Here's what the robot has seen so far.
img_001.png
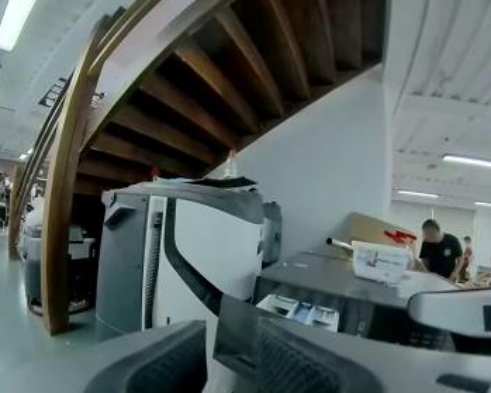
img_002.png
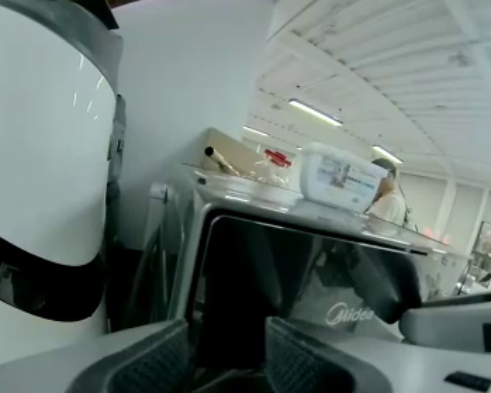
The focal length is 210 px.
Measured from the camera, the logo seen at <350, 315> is 130 mm away.
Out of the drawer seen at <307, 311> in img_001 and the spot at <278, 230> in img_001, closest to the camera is the drawer seen at <307, 311> in img_001.
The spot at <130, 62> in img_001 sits 1183 mm from the camera.
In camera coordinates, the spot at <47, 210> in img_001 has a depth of 996 mm.
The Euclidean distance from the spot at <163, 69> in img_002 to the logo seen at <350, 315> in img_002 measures 1588 mm.
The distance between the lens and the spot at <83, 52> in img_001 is 1093 mm.
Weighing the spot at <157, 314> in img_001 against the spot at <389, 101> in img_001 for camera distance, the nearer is the spot at <157, 314> in img_001.
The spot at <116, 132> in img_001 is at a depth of 1328 mm.
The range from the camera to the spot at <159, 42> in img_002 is 1196 mm.
